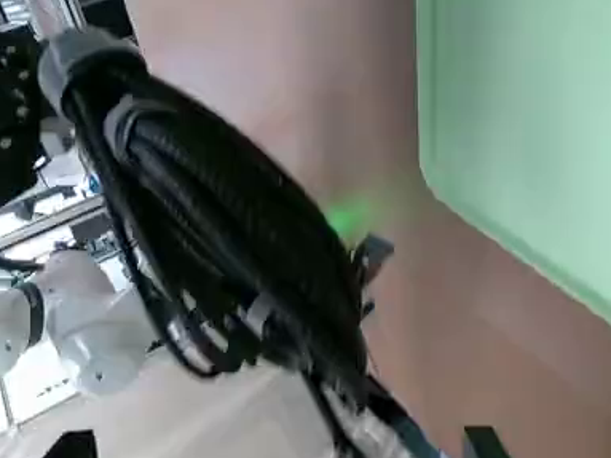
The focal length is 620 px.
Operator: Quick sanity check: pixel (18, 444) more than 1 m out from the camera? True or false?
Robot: true
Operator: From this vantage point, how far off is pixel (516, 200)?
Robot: 0.479 m
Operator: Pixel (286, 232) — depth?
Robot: 0.208 m
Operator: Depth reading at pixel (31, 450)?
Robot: 1.664 m
